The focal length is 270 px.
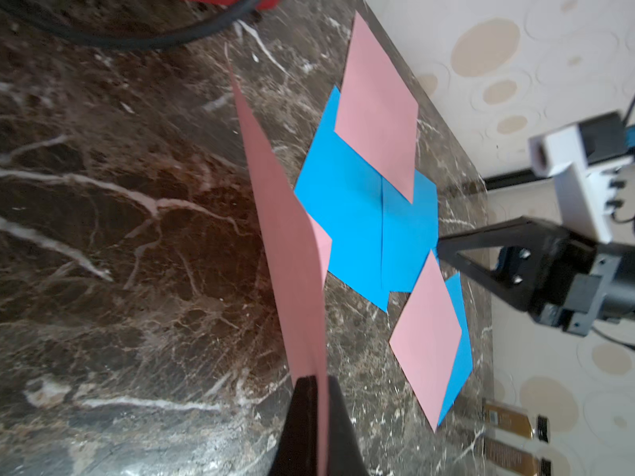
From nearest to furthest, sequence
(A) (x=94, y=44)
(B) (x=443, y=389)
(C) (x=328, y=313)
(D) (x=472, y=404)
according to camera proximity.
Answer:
(A) (x=94, y=44) → (C) (x=328, y=313) → (B) (x=443, y=389) → (D) (x=472, y=404)

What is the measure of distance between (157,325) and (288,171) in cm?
15.8

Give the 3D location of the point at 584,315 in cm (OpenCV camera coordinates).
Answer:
(17.4, 4.7, 17.4)

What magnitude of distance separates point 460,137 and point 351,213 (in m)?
0.53

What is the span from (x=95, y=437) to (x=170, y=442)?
42 mm

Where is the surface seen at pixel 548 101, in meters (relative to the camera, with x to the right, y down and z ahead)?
(0.479, -0.266, 0.556)

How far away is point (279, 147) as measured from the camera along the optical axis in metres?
0.25

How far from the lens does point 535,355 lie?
25.63 inches

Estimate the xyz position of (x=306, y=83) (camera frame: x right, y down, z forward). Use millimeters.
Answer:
(-11, -153, 282)

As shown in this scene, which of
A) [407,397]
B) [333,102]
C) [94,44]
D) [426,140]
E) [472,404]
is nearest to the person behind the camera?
[94,44]

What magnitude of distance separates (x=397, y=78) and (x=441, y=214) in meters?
0.24

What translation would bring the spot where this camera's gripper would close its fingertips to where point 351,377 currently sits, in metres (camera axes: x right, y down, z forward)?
(0.037, 0.090, 0.193)

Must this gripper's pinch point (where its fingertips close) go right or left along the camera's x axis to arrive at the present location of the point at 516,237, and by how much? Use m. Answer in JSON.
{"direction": "right", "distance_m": 0.150}

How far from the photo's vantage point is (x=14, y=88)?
131 mm

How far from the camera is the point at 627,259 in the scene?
0.584ft

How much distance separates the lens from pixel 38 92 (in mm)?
137

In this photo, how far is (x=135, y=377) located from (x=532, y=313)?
27.1cm

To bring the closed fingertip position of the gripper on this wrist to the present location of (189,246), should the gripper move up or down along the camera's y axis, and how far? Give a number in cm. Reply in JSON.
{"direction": "up", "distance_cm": 4.5}

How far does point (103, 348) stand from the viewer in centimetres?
14.8

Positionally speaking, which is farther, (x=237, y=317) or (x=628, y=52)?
(x=628, y=52)

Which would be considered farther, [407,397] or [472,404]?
[472,404]

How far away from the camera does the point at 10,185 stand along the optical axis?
0.419 feet

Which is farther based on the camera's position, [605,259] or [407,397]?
[407,397]

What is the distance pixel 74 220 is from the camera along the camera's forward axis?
143 millimetres

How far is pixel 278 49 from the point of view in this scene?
0.846 feet

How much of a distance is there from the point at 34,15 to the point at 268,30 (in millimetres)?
169

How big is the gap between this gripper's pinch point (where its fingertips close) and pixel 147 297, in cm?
12.7
